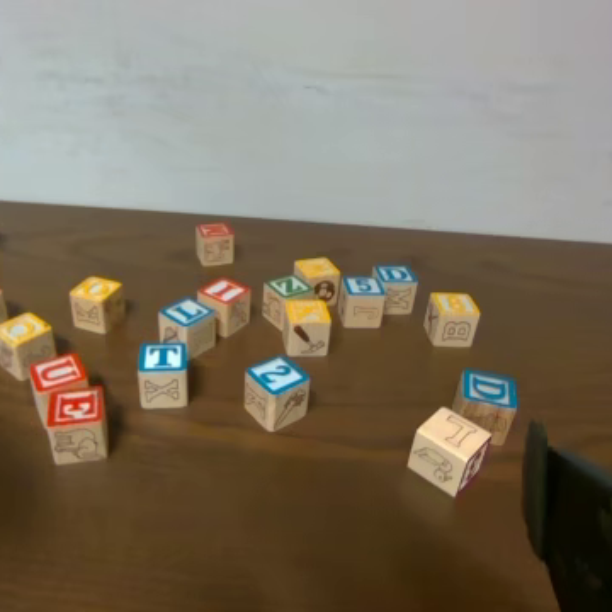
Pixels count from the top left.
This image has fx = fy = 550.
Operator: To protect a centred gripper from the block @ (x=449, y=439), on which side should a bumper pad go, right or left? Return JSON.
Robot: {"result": "right"}
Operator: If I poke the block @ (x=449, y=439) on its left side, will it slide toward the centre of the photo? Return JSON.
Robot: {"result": "no"}
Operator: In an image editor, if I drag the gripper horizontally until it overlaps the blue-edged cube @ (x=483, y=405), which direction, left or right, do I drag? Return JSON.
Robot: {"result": "right"}
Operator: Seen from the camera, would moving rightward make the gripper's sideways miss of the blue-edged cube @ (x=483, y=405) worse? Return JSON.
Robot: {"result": "no"}
